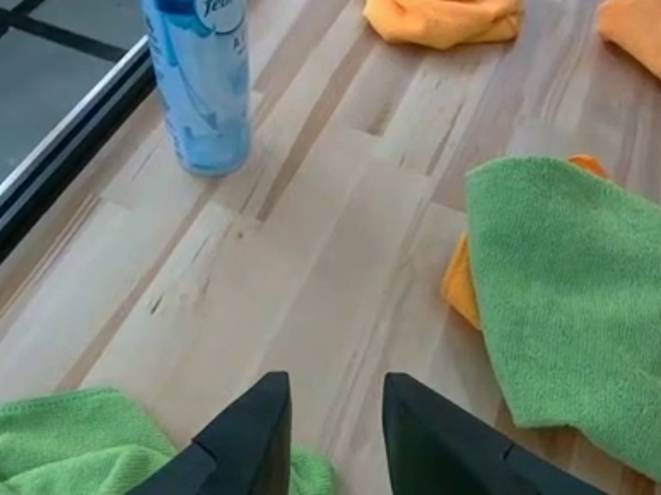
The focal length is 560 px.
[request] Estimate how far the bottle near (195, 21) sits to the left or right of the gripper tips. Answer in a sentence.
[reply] The off-center distance of the bottle near (195, 21) from the gripper centerline is 63 mm left.
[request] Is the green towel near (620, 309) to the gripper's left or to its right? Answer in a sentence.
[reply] The side of the gripper that the green towel near (620, 309) is on is the right.
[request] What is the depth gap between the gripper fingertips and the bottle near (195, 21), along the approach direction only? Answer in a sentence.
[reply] The remaining forward travel before the fingers are even with the bottle near (195, 21) is 231 mm.
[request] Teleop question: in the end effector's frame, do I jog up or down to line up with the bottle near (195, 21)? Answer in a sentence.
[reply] To aim directly at the bottle near (195, 21), the end effector must shift, in its own frame, up.
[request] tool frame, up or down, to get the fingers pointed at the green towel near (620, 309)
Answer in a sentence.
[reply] In the end effector's frame, the vertical direction toward the green towel near (620, 309) is down.
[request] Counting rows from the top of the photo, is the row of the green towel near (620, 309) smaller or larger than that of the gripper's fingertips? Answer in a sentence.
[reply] The row number is smaller for the green towel near (620, 309).
